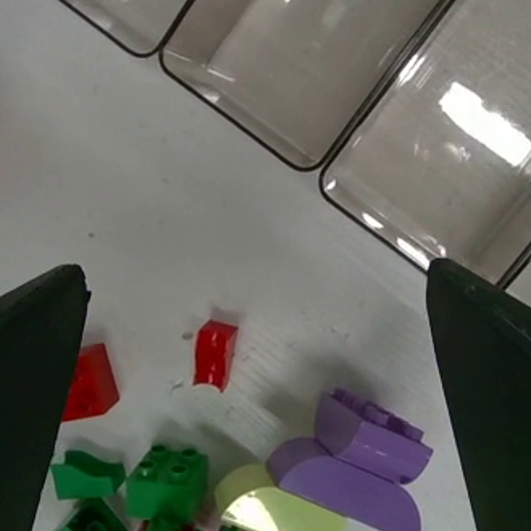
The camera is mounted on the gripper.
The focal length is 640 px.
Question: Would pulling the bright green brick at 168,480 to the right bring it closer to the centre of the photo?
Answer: yes

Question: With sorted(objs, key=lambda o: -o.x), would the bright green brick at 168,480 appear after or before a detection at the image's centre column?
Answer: after

